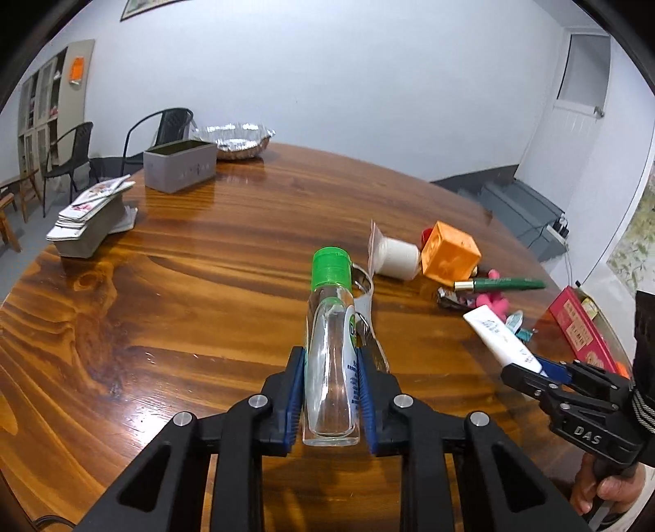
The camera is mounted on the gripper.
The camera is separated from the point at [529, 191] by 1448 millimetres.
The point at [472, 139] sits 1502 millimetres from the camera.
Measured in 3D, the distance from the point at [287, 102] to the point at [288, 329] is 1862 millimetres.
